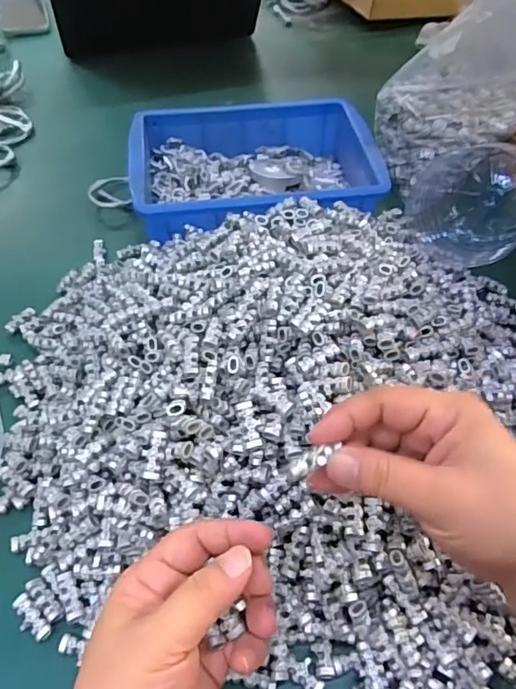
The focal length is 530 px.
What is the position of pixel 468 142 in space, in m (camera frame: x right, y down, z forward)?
(0.220, -0.212, 0.551)

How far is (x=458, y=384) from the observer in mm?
354

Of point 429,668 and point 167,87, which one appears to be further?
point 167,87

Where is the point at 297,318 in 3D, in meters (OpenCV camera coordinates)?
(0.027, -0.018, 0.366)

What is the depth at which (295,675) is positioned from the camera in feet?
0.992

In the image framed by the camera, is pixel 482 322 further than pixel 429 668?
Yes

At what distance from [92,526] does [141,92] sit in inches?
25.78

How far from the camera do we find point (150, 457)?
32.5 cm

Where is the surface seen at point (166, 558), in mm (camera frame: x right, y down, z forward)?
(-44, 104, 256)

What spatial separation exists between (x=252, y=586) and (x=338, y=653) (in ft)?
0.320

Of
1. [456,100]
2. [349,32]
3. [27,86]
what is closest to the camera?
[456,100]

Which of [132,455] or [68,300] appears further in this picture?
[68,300]

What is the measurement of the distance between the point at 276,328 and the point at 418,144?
0.319m

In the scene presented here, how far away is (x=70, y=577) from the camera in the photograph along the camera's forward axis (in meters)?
0.326

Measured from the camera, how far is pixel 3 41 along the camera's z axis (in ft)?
2.683

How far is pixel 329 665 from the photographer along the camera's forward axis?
301 mm

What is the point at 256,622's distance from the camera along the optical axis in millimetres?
251

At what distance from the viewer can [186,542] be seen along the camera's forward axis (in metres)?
0.261

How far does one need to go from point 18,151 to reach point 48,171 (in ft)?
0.167

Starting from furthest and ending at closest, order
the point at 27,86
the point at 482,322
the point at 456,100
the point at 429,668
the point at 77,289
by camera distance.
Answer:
the point at 27,86, the point at 456,100, the point at 77,289, the point at 482,322, the point at 429,668

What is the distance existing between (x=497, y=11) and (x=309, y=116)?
0.771 ft

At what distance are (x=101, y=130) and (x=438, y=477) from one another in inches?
25.78

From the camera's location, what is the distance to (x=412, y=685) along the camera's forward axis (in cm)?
28.9
